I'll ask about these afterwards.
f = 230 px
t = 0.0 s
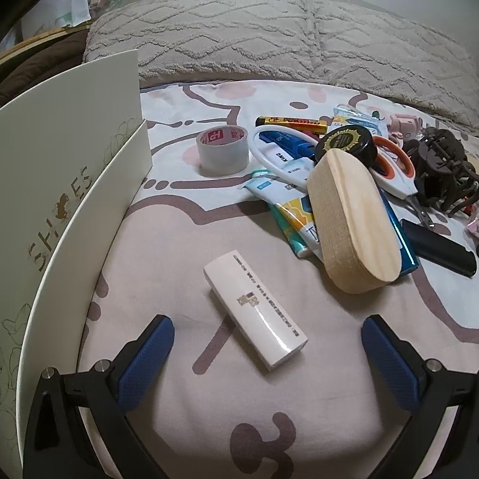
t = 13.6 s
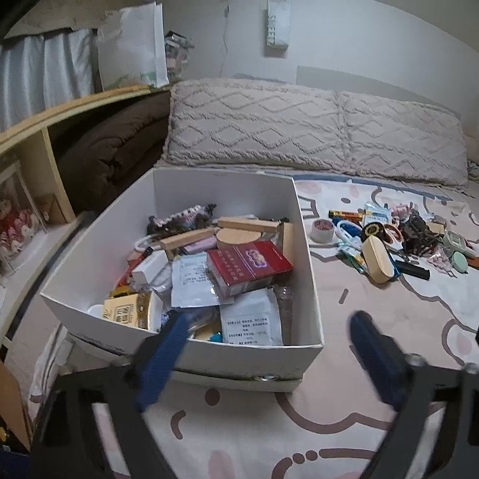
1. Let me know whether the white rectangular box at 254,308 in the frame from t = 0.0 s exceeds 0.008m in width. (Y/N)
Y
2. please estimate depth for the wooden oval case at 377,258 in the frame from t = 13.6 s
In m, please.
0.336m
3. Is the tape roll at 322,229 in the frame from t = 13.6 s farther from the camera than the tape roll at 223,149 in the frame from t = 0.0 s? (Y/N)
Y
